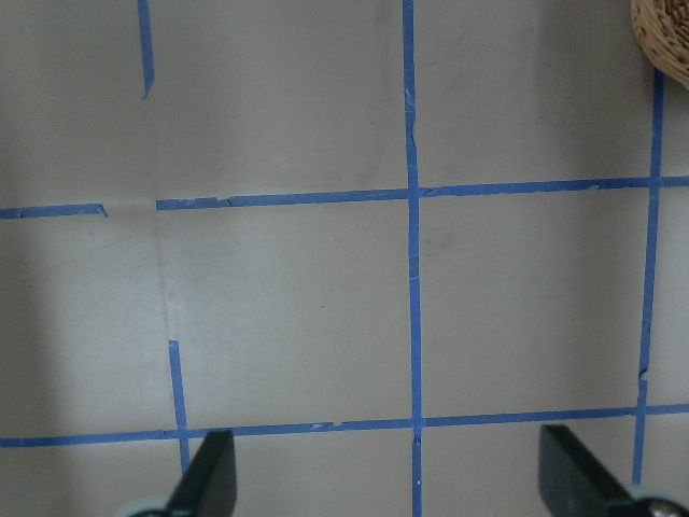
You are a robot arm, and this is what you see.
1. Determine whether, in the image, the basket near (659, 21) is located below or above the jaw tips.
Above.
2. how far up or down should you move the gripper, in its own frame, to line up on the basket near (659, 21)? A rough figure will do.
0.22 meters up.
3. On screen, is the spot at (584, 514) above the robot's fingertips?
No.
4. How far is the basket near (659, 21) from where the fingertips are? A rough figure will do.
0.41 meters.
